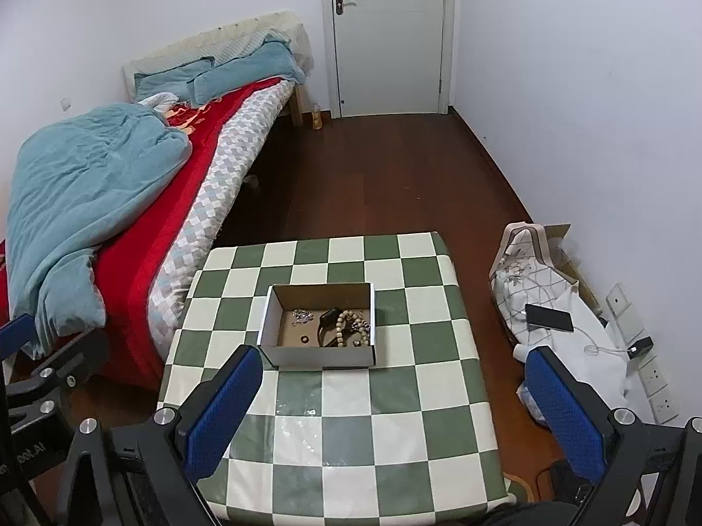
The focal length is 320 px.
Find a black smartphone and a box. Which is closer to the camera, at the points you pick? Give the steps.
Black smartphone: at (542, 317), depth ≈ 83.3 cm
Box: at (276, 308), depth ≈ 53.8 cm
Compare the depths: 53.8 < 83.3
Closer to the camera: box
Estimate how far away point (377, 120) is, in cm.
231.4
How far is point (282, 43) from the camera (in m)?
1.74
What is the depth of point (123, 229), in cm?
65.4
